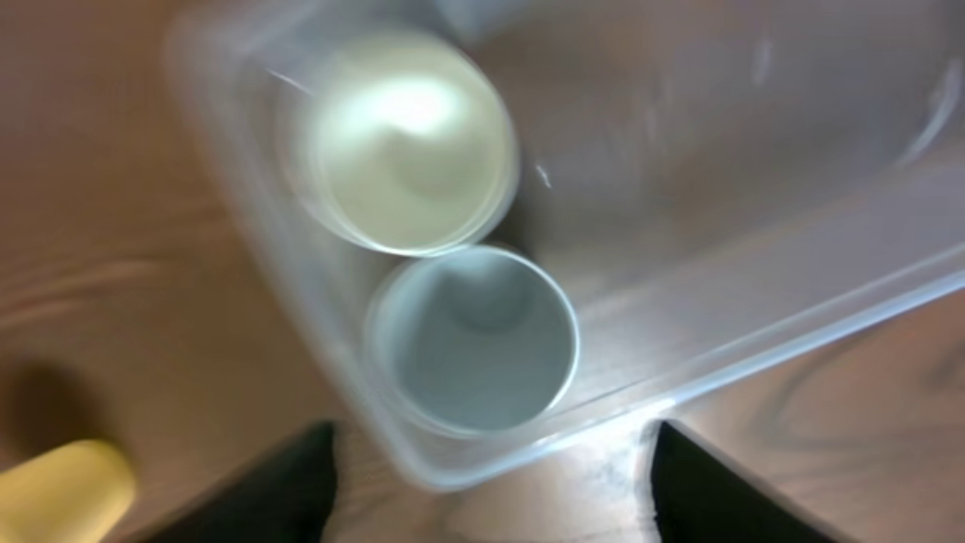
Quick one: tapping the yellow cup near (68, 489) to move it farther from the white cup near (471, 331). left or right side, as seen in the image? right
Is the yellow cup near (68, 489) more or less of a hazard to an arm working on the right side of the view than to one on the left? less
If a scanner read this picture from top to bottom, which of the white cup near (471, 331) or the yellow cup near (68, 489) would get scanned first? the white cup
